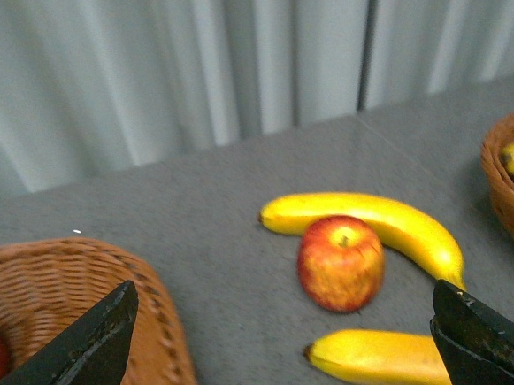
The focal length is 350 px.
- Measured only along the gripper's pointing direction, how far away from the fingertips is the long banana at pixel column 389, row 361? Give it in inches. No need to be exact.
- roughly 3 in
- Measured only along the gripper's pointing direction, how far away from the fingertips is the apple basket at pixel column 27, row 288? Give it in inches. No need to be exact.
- roughly 6 in
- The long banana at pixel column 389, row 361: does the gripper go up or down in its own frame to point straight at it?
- down
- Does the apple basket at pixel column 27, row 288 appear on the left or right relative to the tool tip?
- left
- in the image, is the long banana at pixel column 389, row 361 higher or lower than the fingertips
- lower
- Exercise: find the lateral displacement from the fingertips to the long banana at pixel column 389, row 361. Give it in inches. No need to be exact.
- 3 in right
